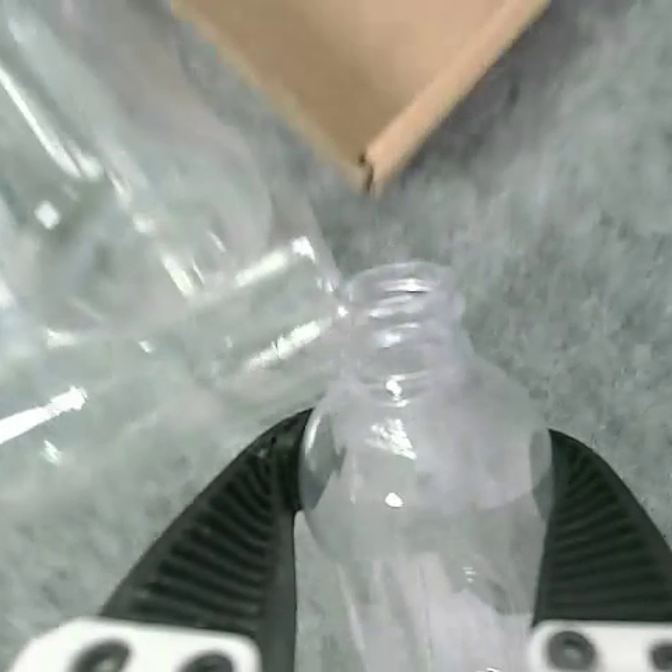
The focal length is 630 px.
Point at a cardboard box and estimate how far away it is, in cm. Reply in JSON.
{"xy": [366, 76], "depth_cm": 15.7}
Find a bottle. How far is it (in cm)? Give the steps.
Location: (424, 469)
Edge pixels: (301, 466), (549, 466)
Size in the image = 549 − 301 = 248 px
Actual size ≈ 4.7 cm
Depth = focal length × actual size ÷ size in the image = 630 × 4.7 ÷ 248 = 11.9 cm
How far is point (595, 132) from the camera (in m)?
0.17
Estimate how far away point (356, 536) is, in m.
0.12
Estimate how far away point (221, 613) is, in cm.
8.2
